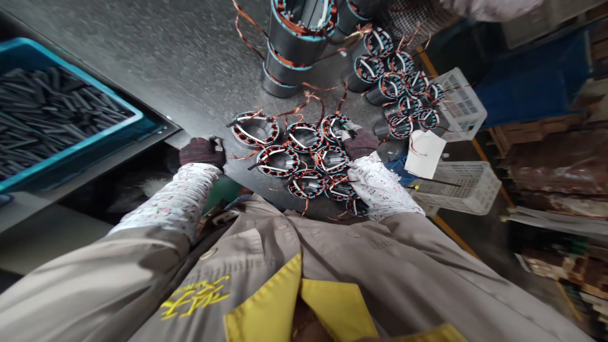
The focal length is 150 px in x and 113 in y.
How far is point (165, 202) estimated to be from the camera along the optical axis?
0.227m

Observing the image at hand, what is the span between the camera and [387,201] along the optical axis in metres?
0.321

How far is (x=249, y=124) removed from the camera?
0.433m

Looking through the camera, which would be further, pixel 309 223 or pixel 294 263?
pixel 309 223

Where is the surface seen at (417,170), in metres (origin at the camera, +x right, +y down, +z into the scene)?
(0.483, -0.007, 0.618)

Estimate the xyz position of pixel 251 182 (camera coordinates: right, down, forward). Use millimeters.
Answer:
(-155, 45, 456)

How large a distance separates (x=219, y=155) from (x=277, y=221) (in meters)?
0.262

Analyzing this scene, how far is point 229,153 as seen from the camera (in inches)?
17.10

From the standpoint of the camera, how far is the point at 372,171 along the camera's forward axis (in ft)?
1.195

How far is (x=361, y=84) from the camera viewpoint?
1.772ft

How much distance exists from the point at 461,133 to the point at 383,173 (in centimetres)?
141.6

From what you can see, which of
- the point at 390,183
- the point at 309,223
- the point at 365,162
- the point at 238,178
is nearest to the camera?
the point at 309,223

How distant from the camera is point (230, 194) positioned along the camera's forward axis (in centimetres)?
112.0

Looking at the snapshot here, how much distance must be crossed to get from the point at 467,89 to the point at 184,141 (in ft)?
6.209

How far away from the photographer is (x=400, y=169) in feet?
2.097

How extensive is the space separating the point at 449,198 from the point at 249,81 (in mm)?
1529

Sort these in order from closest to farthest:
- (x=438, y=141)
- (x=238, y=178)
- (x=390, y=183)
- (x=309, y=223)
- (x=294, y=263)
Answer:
(x=294, y=263)
(x=309, y=223)
(x=390, y=183)
(x=238, y=178)
(x=438, y=141)

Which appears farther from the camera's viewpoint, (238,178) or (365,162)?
(238,178)

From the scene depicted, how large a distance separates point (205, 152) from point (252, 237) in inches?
11.22

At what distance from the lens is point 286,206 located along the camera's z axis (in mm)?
500

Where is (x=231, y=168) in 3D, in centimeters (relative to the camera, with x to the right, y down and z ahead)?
(-20.6, -1.5, 44.0)

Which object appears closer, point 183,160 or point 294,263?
point 294,263

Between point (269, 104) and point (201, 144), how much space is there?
25.9cm
